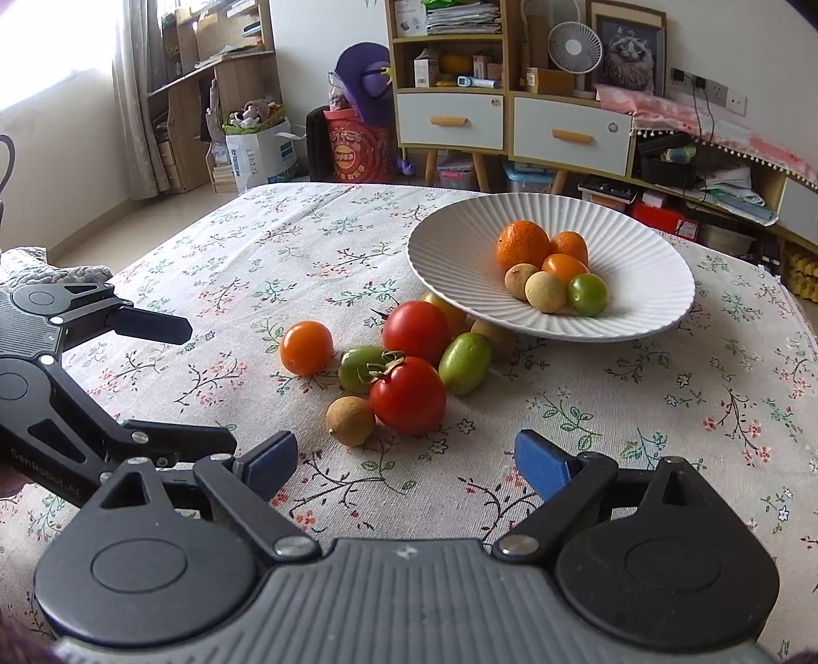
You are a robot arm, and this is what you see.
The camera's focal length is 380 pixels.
**Question:** Let's figure out how wide the large red tomato at 407,400 is. Use meters. A rough figure will do. Answer in JSON.
**Answer:** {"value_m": 0.03}

**Question:** Determine whether the oval green fruit at 467,358 is wider than 0.01 metres. Answer in JSON.
**Answer:** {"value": true}

**Question:** What's the distance to the oval green fruit at 467,358 from the camera position? Use meters. A rough figure will do. Answer in JSON.
**Answer:** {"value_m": 0.20}

**Question:** How far would I have to move to get from the oval green fruit at 467,358 to the flowered cloth at 720,390 in a straight line? Use meters. A rough figure will do. Answer in JSON.
**Answer:** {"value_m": 0.17}

**Question:** Which is nearer to us in this shot, the flowered cloth at 720,390 or the white ribbed plate at 450,250? Answer in JSON.
**Answer:** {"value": "flowered cloth"}

